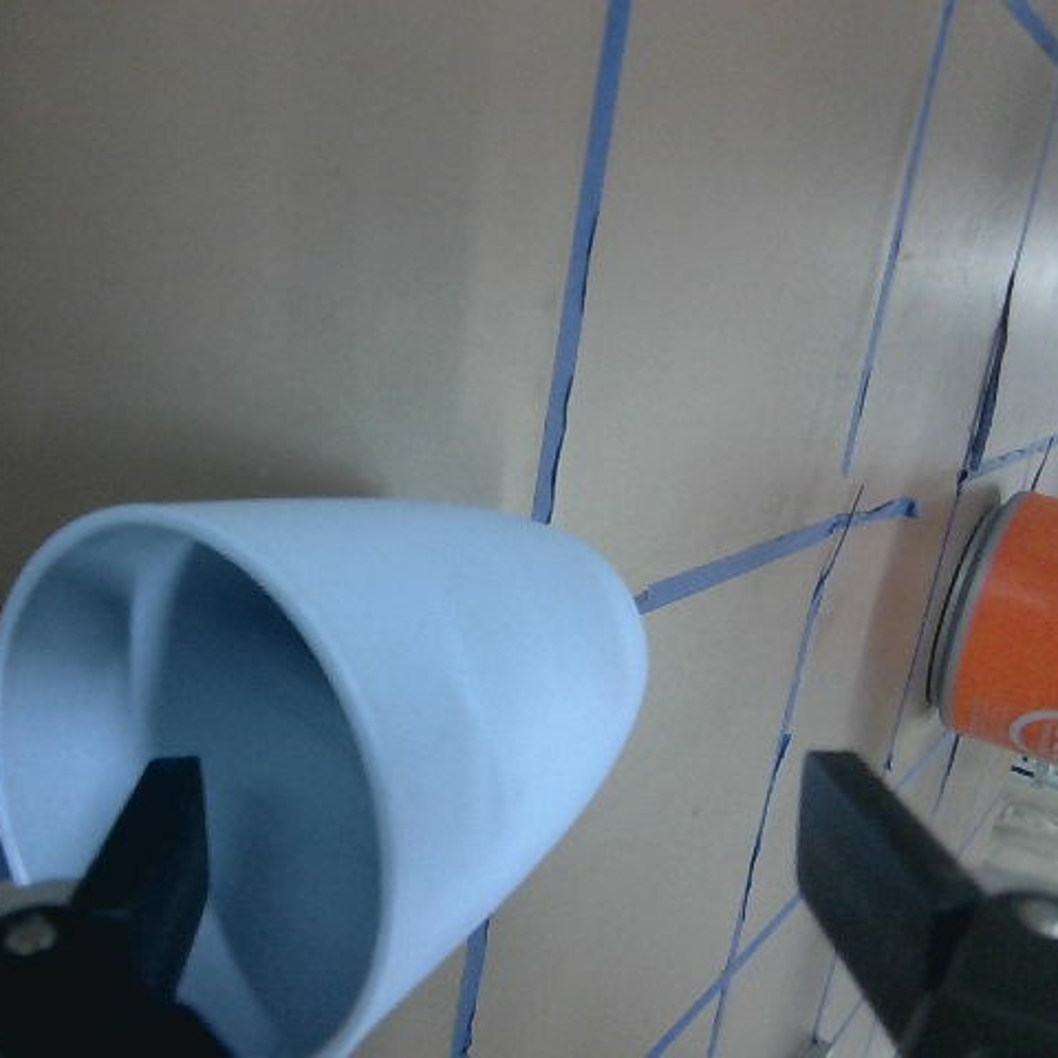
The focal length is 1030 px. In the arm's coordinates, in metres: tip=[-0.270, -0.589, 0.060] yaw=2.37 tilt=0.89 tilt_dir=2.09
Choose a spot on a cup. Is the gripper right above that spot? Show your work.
Cup: at (402, 684)
Where the gripper would land: (502, 775)
Error right in the image: about -0.026 m
Error up in the image: about 0.032 m
Image right, in the arm's axes = (cos(yaw), sin(yaw)) = (cos(2.37), sin(2.37)) = (-0.717, 0.697)
Image up, in the arm's axes = (-sin(yaw), cos(yaw)) = (-0.697, -0.717)
Move = error right * image right + error up * image up = -0.026 * (-0.717, 0.697) + 0.032 * (-0.697, -0.717) = (-0.004, -0.041) m
New position = tip + move = (-0.270, -0.589) + (-0.004, -0.041) = (-0.274, -0.630) m
Distance to move = sqrt((-0.004)^2 + (-0.041)^2) = 0.041 m
Lined up (within 0.02 m)? 0.041 >= 0.02, so no
